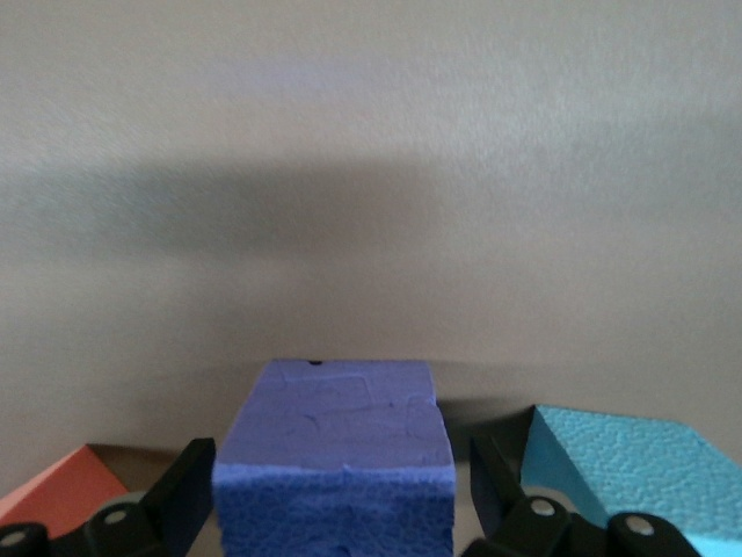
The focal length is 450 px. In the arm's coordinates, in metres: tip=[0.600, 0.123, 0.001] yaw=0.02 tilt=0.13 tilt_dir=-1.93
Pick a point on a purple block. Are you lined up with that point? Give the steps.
Purple block: at (334, 453)
Spot straight below the gripper: (345, 439)
Offset right in the image ≈ 0.003 m
Offset up in the image ≈ 0.028 m (as if seen from straight overhead; perspective puts the point's pixel below the landing spot)
Image right, in the arm's axes = (cos(yaw), sin(yaw)) = (cos(0.02), sin(0.02)) = (1.000, 0.020)
Image up, in the arm's axes = (-sin(yaw), cos(yaw)) = (-0.020, 1.000)
Move = offset right × image right + offset up × image up = 0.003 × (1.000, 0.020) + 0.028 × (-0.020, 1.000) = (0.002, 0.028) m
Target = tip + move = (0.600, 0.123) + (0.002, 0.028) = (0.602, 0.151) m
Distance to move = √(0.002² + 0.028²) = 0.028 m
Lined up (within 0.02 m)? 0.028 ≥ 0.02, so no
